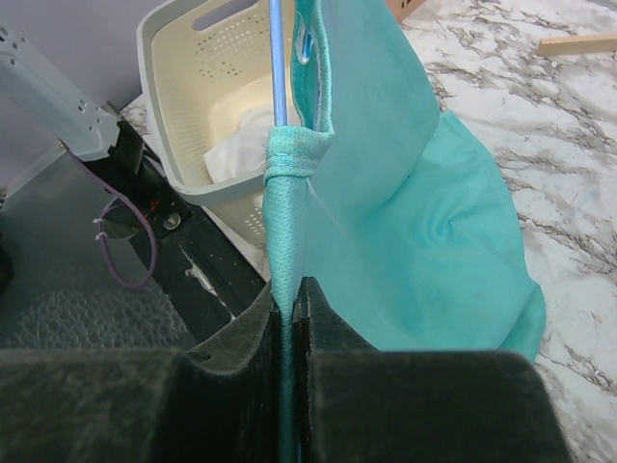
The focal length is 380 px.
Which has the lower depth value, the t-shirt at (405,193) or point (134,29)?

the t-shirt at (405,193)

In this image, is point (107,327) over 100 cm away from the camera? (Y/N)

N

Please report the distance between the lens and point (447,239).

47.7 cm

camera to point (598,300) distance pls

44.2 cm

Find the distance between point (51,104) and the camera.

44.3 cm

